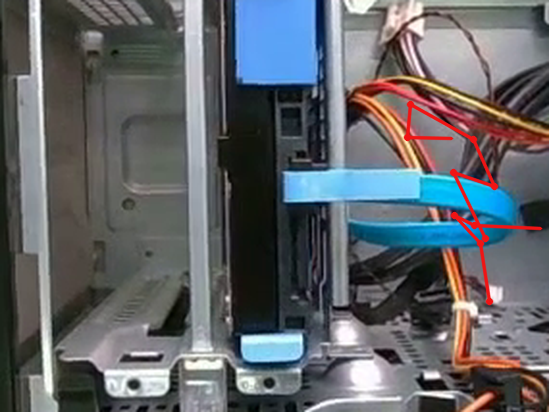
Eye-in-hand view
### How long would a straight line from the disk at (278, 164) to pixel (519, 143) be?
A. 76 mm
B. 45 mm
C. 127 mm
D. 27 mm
C.

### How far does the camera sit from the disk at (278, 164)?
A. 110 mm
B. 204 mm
B.

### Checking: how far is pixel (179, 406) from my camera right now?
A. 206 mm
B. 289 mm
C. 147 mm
A.

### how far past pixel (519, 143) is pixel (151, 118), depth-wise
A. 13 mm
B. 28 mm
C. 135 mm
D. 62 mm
D.

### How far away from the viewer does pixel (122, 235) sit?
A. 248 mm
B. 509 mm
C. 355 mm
C.

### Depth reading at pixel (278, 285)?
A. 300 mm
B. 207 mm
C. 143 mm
B.

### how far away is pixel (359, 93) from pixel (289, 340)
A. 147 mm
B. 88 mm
A.

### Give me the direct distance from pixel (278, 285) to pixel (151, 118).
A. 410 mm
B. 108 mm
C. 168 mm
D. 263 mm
C.

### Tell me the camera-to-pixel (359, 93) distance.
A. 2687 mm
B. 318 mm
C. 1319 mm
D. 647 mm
B.

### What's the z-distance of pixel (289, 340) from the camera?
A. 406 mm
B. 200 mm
B.

